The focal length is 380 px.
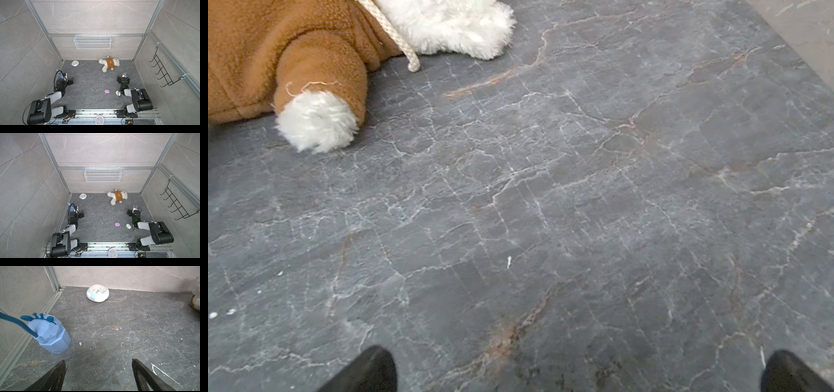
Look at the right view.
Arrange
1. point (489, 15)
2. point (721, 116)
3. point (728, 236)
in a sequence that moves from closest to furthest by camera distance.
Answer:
point (728, 236), point (721, 116), point (489, 15)

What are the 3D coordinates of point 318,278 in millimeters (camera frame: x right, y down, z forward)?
(-98, 37, 214)

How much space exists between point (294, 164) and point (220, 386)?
0.376ft

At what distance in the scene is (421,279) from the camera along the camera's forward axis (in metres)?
0.207

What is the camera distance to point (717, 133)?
24.0 centimetres

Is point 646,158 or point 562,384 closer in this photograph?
point 562,384

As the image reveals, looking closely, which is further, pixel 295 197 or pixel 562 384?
pixel 295 197

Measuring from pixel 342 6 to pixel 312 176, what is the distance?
0.324ft

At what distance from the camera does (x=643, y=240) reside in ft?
0.671

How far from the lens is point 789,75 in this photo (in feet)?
0.866

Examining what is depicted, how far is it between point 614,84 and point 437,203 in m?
0.150

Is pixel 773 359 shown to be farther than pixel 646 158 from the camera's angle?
No

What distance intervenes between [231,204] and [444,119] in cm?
12.3

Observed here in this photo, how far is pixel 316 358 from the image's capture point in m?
0.193

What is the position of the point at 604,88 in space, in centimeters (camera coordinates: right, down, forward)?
(6.4, -7.6, 27.4)

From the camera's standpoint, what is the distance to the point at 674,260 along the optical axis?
0.196 metres

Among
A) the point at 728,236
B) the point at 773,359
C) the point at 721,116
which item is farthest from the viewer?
the point at 721,116

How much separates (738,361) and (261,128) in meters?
0.309

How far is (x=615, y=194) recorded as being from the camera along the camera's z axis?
0.731ft

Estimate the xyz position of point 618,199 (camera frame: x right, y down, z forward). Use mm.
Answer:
(59, 2, 221)

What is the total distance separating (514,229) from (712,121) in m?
0.155

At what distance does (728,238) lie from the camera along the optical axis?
199mm

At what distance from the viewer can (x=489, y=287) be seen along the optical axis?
0.201 m
